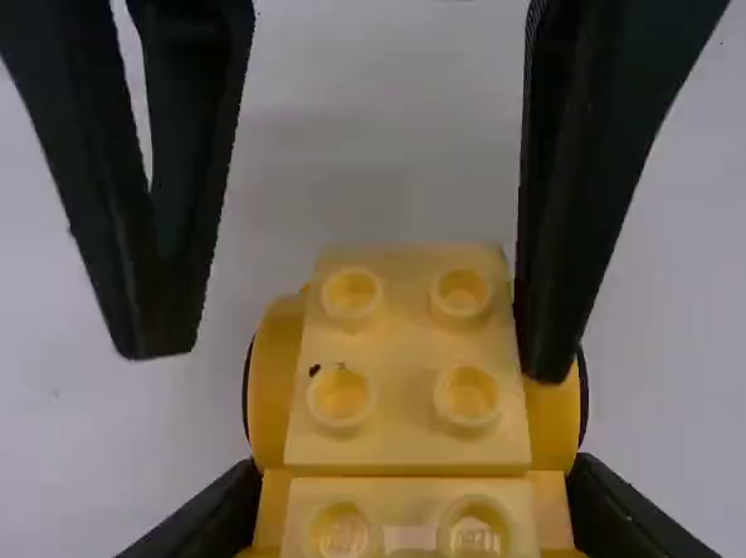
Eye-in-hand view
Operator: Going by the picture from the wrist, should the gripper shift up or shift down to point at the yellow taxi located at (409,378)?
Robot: Up.
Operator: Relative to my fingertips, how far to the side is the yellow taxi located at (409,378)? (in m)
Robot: Left 0.001 m.
